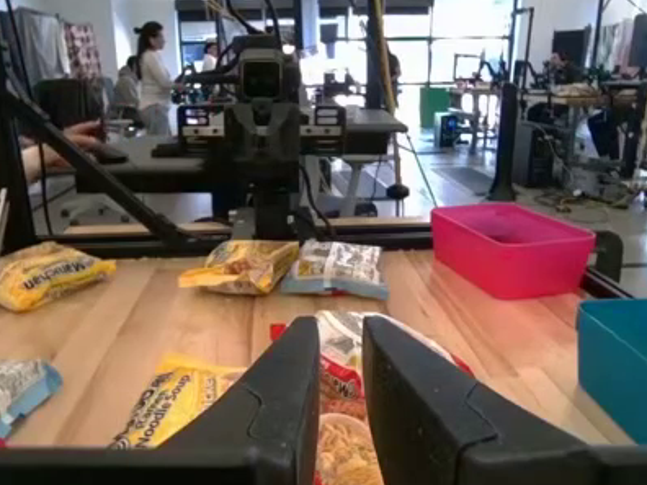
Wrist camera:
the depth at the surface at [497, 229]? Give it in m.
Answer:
0.772 m
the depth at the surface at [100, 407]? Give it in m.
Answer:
0.407 m
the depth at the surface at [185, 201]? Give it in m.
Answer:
1.177 m
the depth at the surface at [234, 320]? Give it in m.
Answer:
0.555 m
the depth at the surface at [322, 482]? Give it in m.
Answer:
0.285 m
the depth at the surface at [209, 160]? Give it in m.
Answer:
1.102 m
